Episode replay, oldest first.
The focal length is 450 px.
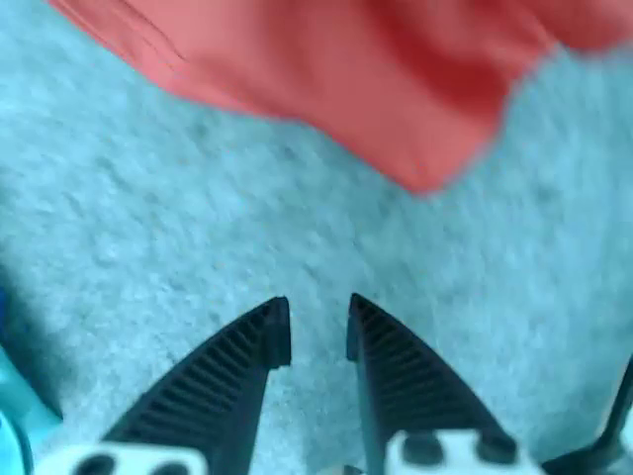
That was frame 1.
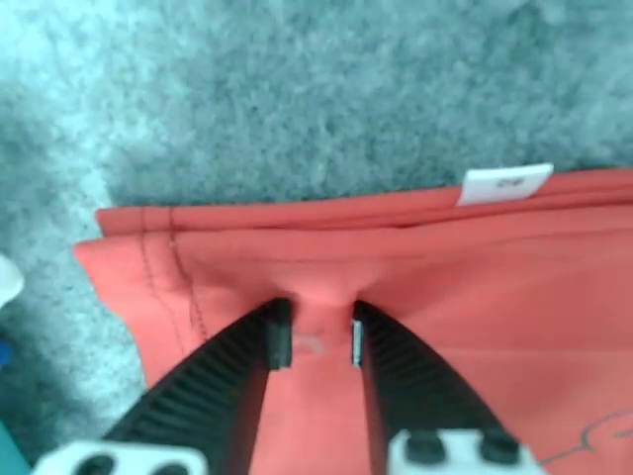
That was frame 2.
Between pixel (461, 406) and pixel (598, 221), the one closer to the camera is pixel (461, 406).
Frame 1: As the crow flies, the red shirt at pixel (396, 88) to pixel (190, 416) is 15.0 centimeters.
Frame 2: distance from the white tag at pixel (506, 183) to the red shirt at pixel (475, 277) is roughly 2.6 centimeters
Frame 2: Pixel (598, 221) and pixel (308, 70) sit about 8.1 centimeters from each other.
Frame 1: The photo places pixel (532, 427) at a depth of 25.6 centimeters.
